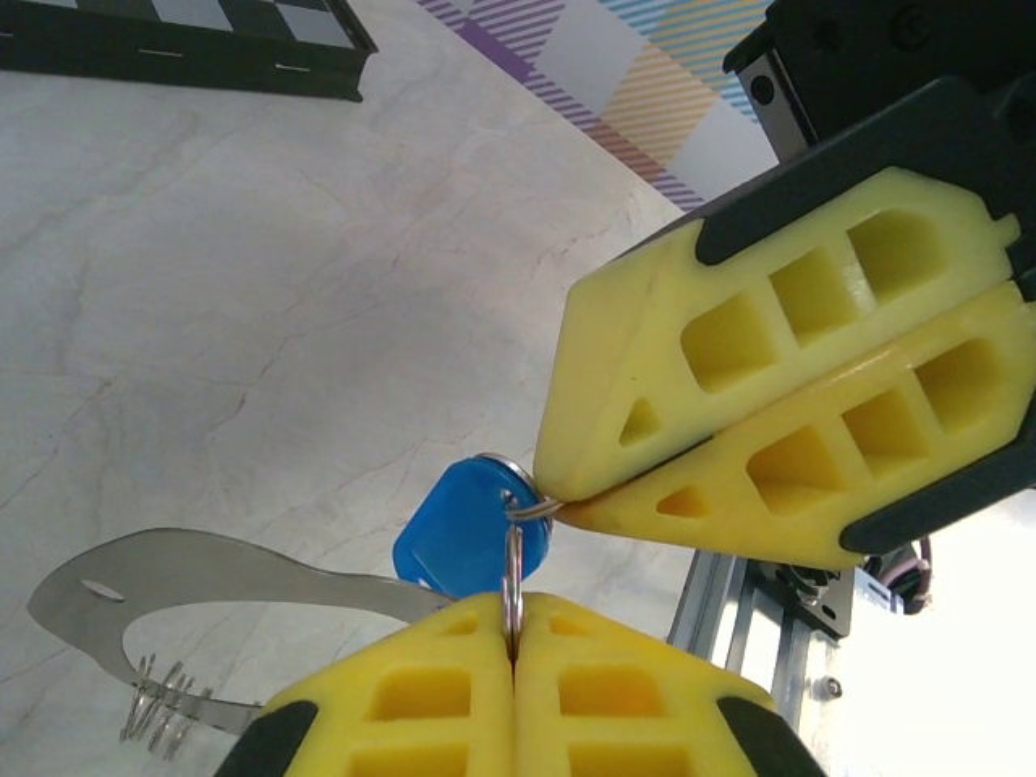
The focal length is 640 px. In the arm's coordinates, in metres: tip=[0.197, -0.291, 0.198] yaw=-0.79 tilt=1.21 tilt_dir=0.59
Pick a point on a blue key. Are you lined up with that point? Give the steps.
Blue key: at (458, 531)
Spot straight below the gripper: below the image
Gap right in the image ≈ -0.006 m
Gap up in the image ≈ 0.020 m
Image right, in the arm's axes = (cos(yaw), sin(yaw)) = (cos(-0.79), sin(-0.79)) = (0.704, -0.710)
Image up, in the arm's axes = (-sin(yaw), cos(yaw)) = (0.710, 0.704)
Move = gap right × image right + gap up × image up = -0.006 × (0.704, -0.710) + 0.020 × (0.710, 0.704) = (0.010, 0.018) m
New position = tip + move = (0.197, -0.291) + (0.010, 0.018) = (0.207, -0.273) m
Length of the move = √(0.010² + 0.018²) = 0.021 m
Lined up (within 0.02 m)? 0.021 ≥ 0.02, so no
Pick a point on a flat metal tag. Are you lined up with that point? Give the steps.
Flat metal tag: at (211, 570)
Spot straight below the gripper: below the image
Gap right in the image ≈ -0.046 m
Gap up in the image ≈ 0.073 m
Image right, in the arm's axes = (cos(yaw), sin(yaw)) = (cos(-0.79), sin(-0.79)) = (0.704, -0.710)
Image up, in the arm's axes = (-sin(yaw), cos(yaw)) = (0.710, 0.704)
Move = gap right × image right + gap up × image up = -0.046 × (0.704, -0.710) + 0.073 × (0.710, 0.704) = (0.019, 0.084) m
New position = tip + move = (0.197, -0.291) + (0.019, 0.084) = (0.216, -0.207) m
Length of the move = √(0.019² + 0.084²) = 0.086 m
Lined up (within 0.02 m)? 0.086 ≥ 0.02, so no
